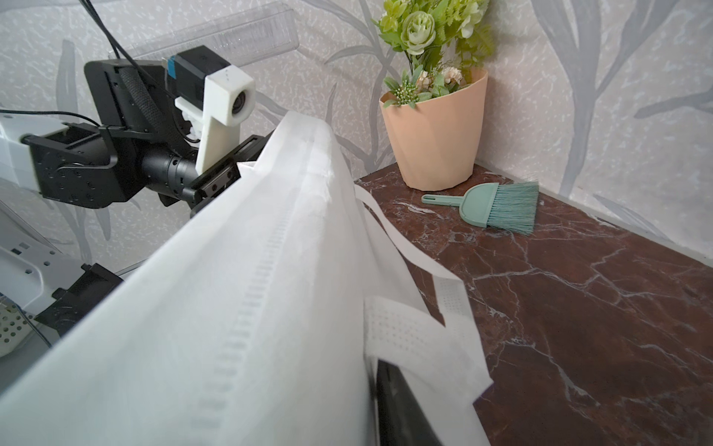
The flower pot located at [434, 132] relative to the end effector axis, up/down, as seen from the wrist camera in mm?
26 millimetres up.
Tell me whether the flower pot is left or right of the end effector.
Right.
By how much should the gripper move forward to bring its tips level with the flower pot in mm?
408 millimetres.
